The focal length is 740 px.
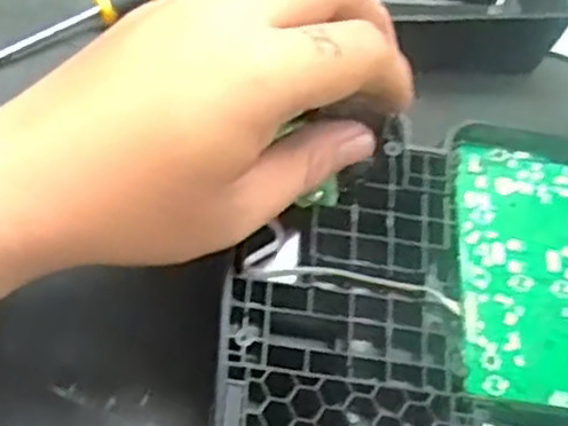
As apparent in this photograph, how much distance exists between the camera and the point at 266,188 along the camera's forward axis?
0.26m

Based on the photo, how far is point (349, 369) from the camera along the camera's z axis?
0.921 feet

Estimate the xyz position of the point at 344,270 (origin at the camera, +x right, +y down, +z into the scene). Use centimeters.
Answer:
(2.1, 2.3, 29.6)

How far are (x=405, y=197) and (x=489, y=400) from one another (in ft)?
0.27

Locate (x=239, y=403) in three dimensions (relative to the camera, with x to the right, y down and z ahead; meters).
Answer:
(-0.016, 0.067, 0.263)

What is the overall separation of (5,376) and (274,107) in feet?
0.53

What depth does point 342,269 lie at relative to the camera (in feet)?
0.97

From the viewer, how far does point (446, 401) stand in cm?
28.1

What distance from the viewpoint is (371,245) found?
0.30 meters

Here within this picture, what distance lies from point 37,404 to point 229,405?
0.09 m

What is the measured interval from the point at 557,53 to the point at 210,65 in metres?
0.24

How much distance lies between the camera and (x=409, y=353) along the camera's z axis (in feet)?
0.95

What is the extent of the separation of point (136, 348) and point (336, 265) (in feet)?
0.30

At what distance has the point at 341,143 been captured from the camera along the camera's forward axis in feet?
0.93

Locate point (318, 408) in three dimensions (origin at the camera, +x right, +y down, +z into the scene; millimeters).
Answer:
(11, 70, 270)

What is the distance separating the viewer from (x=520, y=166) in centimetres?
33.9

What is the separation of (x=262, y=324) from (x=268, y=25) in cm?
10.8

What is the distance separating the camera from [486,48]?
0.38 meters
